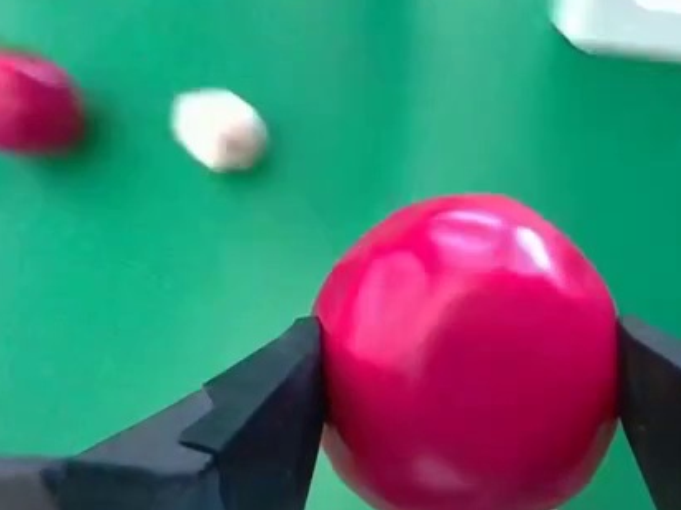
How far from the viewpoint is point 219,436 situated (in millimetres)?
65

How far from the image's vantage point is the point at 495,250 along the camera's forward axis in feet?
0.285

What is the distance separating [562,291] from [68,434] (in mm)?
318

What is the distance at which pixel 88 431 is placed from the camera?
32.1 cm

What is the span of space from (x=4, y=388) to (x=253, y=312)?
0.491 ft

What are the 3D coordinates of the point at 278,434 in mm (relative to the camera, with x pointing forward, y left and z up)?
(80, 9, -26)

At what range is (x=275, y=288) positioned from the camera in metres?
0.330

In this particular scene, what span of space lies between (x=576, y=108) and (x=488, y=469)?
1.027 ft

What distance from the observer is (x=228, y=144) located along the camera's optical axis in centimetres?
33.2

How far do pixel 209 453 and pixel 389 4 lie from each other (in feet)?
1.263

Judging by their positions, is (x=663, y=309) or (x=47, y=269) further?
(x=47, y=269)

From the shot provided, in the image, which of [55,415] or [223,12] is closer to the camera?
[55,415]

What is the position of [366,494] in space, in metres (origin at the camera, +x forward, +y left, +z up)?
(0.096, -0.005, -0.043)

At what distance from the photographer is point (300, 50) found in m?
0.384

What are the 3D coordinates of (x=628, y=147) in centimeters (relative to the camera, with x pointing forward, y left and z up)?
(32.0, -18.4, 6.9)

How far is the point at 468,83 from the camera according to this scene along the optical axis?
0.354 meters

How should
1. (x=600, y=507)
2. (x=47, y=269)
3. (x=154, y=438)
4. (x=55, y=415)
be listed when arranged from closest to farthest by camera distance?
1. (x=154, y=438)
2. (x=600, y=507)
3. (x=55, y=415)
4. (x=47, y=269)

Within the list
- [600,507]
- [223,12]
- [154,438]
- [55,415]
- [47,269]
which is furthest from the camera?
[223,12]

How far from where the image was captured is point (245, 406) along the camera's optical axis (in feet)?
0.235

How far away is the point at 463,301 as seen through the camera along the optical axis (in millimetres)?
83

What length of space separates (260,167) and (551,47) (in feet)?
0.702

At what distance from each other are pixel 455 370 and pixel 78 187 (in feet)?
1.155
